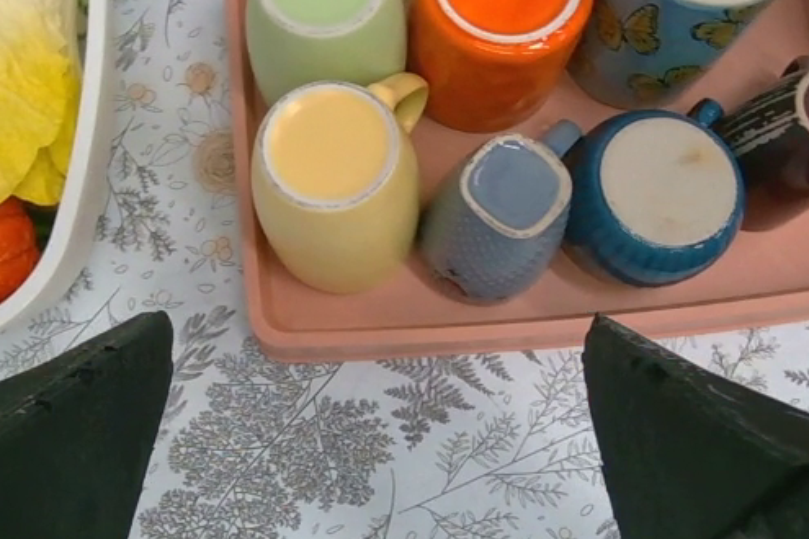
Prompt: With x increasing rightward, is the step dx from the image centre to the maroon mug positive? Return JSON.
Response: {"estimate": "yes"}

Prompt: To get the maroon mug out of the picture by the longest sideways route, do I slide it right or left? Return JSON.
Response: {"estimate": "left"}

